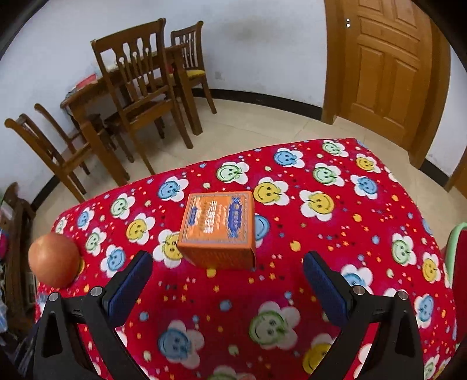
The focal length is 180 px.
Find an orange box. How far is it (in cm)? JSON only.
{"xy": [217, 231], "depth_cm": 11.0}
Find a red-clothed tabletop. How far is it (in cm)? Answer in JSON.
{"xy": [336, 254], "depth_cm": 12.8}
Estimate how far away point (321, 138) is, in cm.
113.5
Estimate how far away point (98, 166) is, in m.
1.393
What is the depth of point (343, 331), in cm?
4.2
